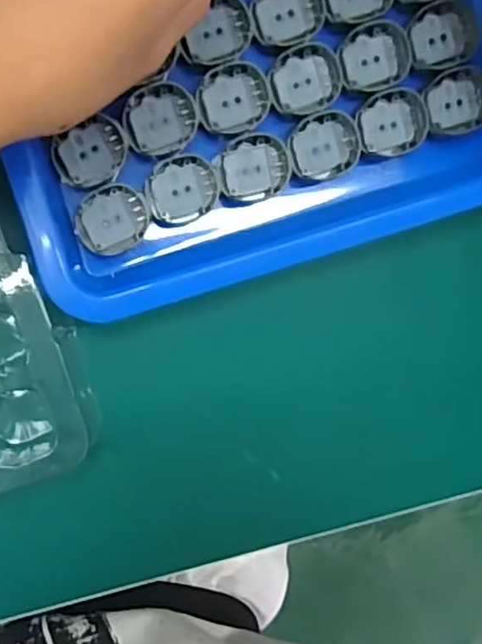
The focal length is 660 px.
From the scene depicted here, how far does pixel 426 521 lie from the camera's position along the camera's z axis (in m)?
1.131

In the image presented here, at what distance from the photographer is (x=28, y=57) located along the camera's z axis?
16.0 centimetres

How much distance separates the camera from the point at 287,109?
273 mm

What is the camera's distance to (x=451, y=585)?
106.7 centimetres

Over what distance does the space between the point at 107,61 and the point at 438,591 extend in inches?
42.42

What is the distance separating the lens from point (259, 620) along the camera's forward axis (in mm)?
405

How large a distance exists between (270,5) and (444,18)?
7.2 centimetres

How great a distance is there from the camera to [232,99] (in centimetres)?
26.7

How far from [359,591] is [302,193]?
0.953 m

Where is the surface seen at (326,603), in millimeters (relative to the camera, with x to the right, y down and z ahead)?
(136, 464, 1083)

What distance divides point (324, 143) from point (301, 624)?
38.44 inches

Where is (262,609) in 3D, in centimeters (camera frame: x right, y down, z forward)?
(1.2, 17.9, 40.2)

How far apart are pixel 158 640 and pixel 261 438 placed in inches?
4.31

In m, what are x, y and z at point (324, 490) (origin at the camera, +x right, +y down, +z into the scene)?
(0.036, 0.077, 0.301)

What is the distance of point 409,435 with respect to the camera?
1.030 ft

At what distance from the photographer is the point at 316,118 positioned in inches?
10.81

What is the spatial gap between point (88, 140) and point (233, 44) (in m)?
0.068

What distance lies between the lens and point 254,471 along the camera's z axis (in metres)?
0.291
